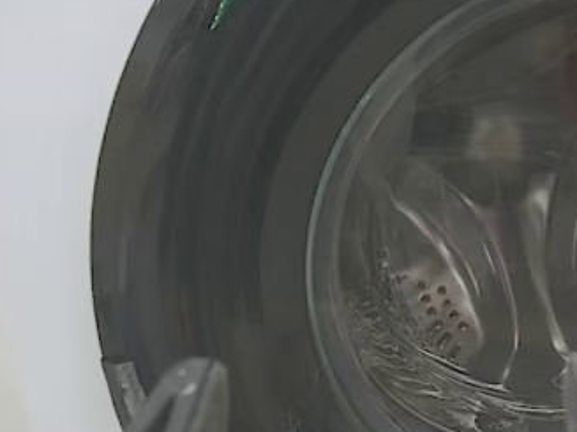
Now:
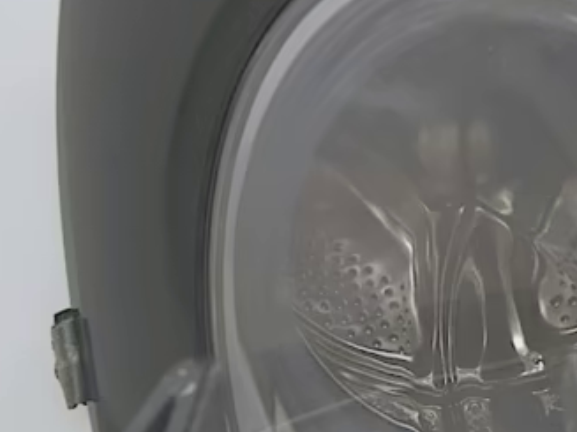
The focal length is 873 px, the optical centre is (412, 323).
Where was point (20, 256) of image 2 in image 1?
[63, 292]
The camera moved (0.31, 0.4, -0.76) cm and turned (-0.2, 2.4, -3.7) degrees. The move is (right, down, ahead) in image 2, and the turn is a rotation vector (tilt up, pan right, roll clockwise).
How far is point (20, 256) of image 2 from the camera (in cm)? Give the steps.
In image 1: (63, 292)
Lens distortion: small
Without the rotation = (63, 292) rotated by (0.2, -2.4, 3.7) degrees = (23, 264)
Disparity in y = 264 - 256 = 8 px, too small to triangulate
Estimated depth ≈ 42.2 cm
